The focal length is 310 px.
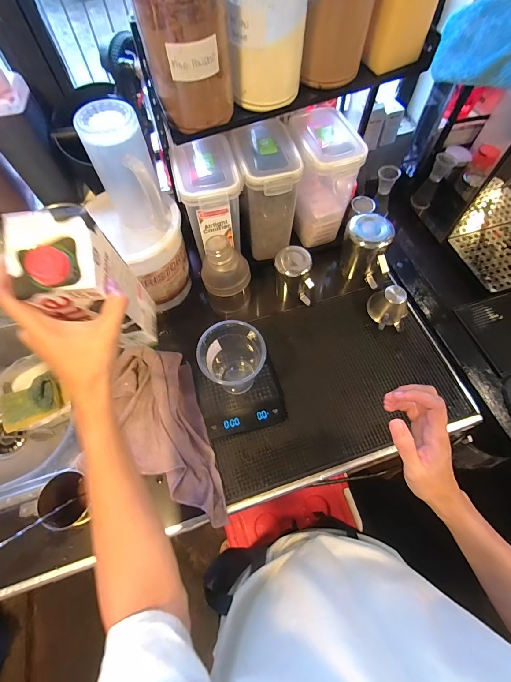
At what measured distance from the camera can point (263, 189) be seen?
50.1 cm

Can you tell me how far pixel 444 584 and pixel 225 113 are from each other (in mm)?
1086

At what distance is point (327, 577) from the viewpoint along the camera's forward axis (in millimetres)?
344

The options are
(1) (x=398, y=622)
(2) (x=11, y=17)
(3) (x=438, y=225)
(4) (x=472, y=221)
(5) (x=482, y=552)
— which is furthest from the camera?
(3) (x=438, y=225)

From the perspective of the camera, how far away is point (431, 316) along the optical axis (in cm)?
61.9

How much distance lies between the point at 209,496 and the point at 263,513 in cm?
46.2

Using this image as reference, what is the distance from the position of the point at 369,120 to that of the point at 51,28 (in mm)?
620

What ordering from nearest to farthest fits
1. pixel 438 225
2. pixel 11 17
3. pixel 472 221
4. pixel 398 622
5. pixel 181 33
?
pixel 398 622 → pixel 181 33 → pixel 11 17 → pixel 472 221 → pixel 438 225

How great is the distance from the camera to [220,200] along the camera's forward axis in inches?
19.08

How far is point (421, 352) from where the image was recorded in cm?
58.9

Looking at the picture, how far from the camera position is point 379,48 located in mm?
430

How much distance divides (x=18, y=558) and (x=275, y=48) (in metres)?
0.760

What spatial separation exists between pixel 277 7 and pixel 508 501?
4.522 feet

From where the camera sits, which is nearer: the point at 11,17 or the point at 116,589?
the point at 116,589

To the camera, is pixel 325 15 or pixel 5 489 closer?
pixel 325 15

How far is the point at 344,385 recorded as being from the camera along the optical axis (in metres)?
0.581

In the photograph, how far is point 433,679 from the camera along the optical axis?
0.215 m

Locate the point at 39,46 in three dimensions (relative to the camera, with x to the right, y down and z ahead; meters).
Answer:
(-0.331, -0.450, 0.479)

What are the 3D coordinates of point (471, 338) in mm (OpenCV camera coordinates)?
(407, -5, 590)

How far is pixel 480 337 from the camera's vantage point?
0.585 meters

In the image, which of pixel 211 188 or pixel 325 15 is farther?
pixel 211 188

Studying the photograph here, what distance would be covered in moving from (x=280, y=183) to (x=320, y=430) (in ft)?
1.351

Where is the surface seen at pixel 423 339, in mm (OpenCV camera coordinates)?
(325, -4, 605)
